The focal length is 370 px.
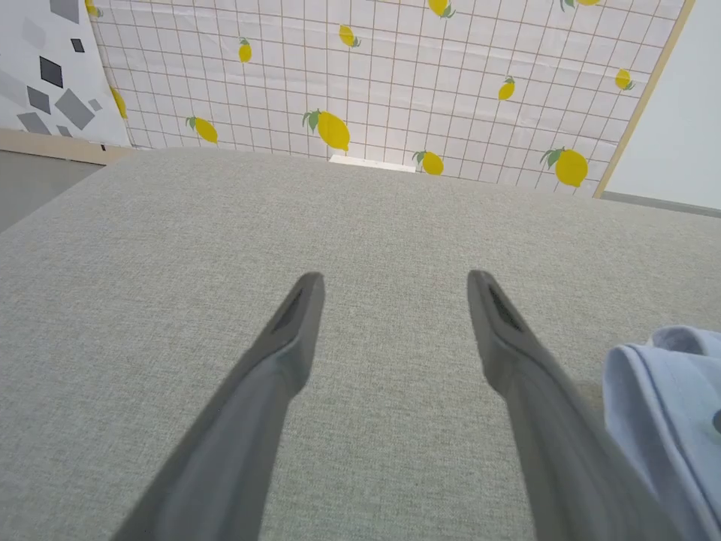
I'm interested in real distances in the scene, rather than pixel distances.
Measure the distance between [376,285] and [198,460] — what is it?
0.199 meters

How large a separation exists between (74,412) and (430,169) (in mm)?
847

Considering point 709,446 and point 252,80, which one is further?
point 252,80

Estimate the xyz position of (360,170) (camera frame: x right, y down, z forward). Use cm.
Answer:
(0.0, -11.4, 41.5)

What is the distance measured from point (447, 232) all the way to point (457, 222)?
0.85 inches

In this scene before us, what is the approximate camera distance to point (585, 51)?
2.232 ft

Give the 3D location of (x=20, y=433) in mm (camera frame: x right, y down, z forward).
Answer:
(-165, 80, 181)

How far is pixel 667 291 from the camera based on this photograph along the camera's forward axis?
26.6cm

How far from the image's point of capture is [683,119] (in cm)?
86.6

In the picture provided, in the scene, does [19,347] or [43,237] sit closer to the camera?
[19,347]

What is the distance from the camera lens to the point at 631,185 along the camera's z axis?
100.1 cm

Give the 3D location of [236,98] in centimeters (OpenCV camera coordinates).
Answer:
(-29.4, -41.2, 87.5)

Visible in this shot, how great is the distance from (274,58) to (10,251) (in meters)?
0.692

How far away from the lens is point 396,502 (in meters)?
0.164

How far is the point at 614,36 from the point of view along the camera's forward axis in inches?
25.80

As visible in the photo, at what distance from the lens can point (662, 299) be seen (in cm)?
25.9

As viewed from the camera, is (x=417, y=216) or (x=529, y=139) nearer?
(x=417, y=216)

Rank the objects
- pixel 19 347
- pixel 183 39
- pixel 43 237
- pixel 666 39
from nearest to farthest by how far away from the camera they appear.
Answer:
1. pixel 19 347
2. pixel 43 237
3. pixel 666 39
4. pixel 183 39

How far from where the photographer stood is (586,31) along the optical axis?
0.660m

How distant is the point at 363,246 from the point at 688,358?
0.686 feet

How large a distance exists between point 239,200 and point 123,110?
2.827ft

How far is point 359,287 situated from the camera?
0.836 feet

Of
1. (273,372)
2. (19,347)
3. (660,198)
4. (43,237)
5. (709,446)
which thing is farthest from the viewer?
(660,198)
